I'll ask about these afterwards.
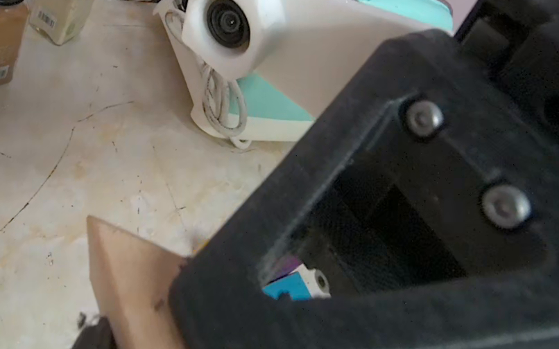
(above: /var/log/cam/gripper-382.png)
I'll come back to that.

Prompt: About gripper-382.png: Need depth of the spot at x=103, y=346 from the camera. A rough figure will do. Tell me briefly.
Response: The scene depth at the spot at x=103, y=346 is 9 cm.

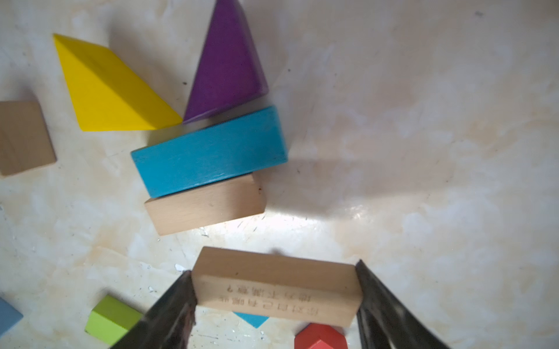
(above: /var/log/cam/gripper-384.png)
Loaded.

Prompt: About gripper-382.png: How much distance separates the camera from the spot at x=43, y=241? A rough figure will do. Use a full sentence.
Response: The spot at x=43, y=241 appears at a camera distance of 32 cm.

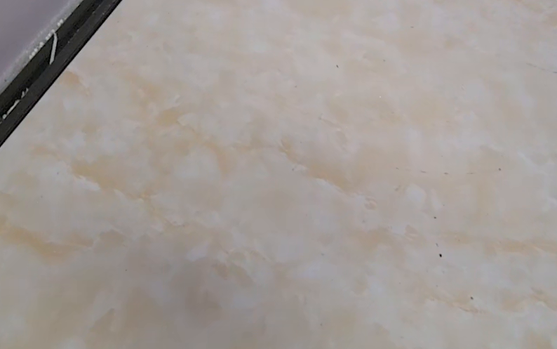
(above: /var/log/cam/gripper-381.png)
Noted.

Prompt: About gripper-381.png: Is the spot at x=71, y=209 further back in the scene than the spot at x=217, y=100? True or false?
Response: False

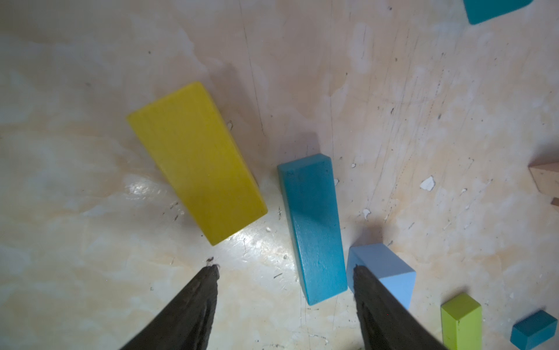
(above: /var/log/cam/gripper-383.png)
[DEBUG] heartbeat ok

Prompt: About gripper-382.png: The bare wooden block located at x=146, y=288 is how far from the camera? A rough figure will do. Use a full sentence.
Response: Judging by eye, the bare wooden block located at x=146, y=288 is 8 cm from the camera.

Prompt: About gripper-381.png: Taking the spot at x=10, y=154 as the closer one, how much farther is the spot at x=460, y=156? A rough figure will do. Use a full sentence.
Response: From the camera, the spot at x=460, y=156 is more distant than the spot at x=10, y=154 by 6 cm.

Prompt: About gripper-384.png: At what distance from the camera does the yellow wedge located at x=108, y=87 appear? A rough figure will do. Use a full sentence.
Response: The depth of the yellow wedge located at x=108, y=87 is 9 cm.

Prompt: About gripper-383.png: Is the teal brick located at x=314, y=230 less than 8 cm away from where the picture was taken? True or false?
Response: False

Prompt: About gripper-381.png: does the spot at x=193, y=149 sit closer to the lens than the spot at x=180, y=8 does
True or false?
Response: True

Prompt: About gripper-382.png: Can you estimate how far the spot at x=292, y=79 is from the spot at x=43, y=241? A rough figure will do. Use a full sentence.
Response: Going straight from the spot at x=43, y=241 to the spot at x=292, y=79 covers 24 cm.

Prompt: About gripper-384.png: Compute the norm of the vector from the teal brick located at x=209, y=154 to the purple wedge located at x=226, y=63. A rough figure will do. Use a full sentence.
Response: The teal brick located at x=209, y=154 and the purple wedge located at x=226, y=63 are 5 cm apart.

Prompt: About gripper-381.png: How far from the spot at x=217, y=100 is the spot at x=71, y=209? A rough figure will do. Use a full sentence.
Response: The Euclidean distance from the spot at x=71, y=209 to the spot at x=217, y=100 measures 12 cm.

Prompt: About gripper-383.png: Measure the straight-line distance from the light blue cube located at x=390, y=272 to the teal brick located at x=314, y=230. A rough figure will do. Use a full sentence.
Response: The straight-line distance between the light blue cube located at x=390, y=272 and the teal brick located at x=314, y=230 is 6 cm.

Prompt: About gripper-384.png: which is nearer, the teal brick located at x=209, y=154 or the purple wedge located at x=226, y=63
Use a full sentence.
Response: Checking the teal brick located at x=209, y=154 against the purple wedge located at x=226, y=63, the one with less depth is the purple wedge.

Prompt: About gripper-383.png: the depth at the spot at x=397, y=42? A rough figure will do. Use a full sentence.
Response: The estimated depth of the spot at x=397, y=42 from the camera is 12 cm.

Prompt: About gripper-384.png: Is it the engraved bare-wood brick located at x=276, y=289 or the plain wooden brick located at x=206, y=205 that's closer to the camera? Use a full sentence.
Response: Between the engraved bare-wood brick located at x=276, y=289 and the plain wooden brick located at x=206, y=205, the one more in the foreground is the engraved bare-wood brick.

